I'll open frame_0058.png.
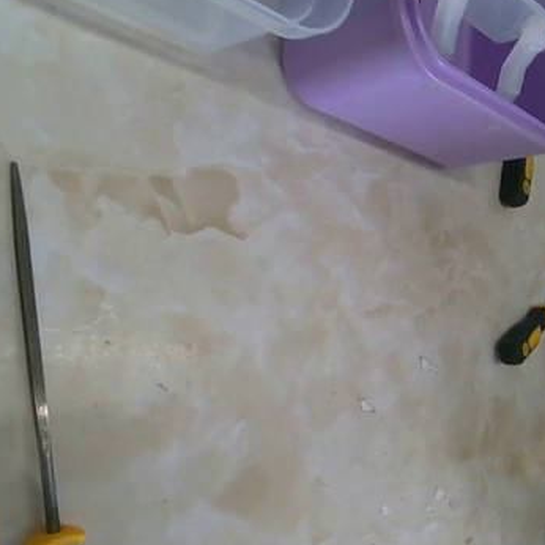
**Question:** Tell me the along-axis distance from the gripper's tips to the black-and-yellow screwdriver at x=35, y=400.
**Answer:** Approx. 8.8cm

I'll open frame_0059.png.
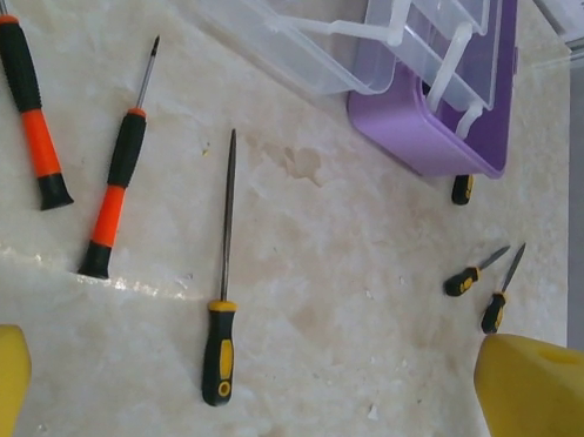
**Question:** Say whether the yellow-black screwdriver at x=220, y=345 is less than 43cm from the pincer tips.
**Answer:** Yep

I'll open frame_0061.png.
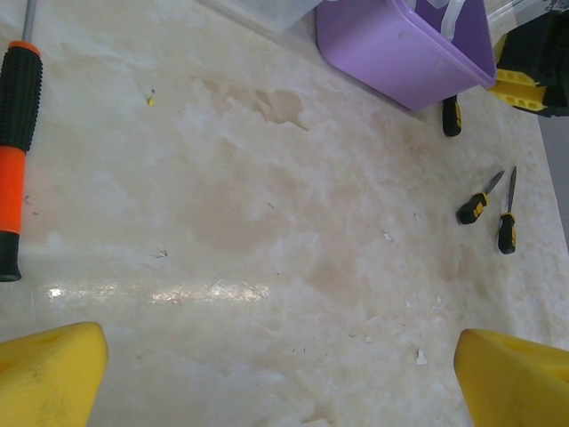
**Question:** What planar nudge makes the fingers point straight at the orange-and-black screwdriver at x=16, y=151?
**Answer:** 9.9cm left, then 3.7cm up

